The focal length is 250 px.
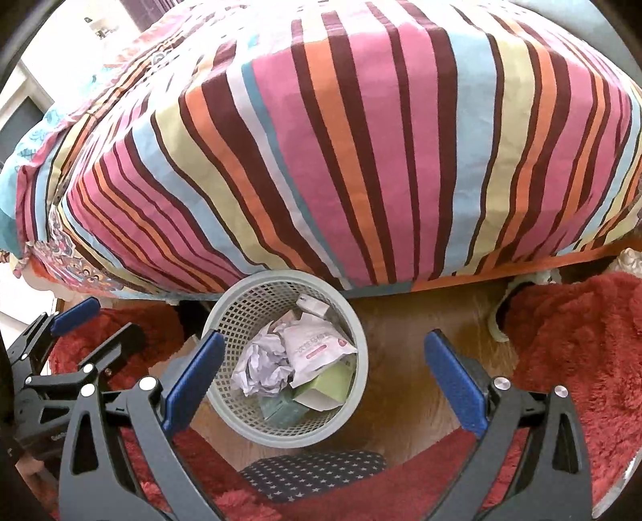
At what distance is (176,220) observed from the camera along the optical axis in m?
0.25

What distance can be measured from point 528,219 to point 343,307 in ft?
0.81

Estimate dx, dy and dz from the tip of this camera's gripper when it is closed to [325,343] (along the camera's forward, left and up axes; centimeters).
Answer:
(16.4, 0.0, -6.3)

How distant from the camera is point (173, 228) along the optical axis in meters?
0.26

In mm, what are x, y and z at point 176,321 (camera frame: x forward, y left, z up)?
(456, 322, -127)

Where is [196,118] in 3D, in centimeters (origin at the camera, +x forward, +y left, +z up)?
(14.9, 10.0, 11.2)

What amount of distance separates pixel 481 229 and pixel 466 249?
1.58 inches

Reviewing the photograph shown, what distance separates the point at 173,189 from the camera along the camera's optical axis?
0.21m

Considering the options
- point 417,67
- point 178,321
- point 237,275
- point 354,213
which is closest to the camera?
point 417,67

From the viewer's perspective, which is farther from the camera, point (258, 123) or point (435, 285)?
point (435, 285)

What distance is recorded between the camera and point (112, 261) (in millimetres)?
331

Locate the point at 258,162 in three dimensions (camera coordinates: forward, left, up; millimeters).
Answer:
(182, 53, 81)

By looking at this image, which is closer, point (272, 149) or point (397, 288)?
point (272, 149)

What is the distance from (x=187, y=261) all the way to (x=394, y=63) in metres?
0.34

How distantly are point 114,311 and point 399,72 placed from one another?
0.52 metres

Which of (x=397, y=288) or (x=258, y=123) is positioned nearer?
(x=258, y=123)

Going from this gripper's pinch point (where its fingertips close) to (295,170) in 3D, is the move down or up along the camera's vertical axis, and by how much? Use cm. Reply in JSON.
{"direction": "up", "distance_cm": 11.1}

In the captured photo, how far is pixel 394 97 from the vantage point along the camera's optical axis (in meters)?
0.13

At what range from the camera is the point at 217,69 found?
13.3cm

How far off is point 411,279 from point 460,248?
0.325 feet

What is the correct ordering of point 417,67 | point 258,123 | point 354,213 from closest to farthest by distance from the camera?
1. point 417,67
2. point 258,123
3. point 354,213

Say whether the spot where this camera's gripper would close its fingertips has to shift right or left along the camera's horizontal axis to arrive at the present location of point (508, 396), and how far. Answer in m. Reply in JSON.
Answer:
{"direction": "right", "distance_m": 0.059}

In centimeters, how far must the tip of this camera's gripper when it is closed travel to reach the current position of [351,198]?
12.5

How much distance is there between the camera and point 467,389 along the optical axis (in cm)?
6.8

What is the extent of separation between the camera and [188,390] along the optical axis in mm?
70

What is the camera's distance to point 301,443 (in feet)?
0.80

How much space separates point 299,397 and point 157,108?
0.35 metres
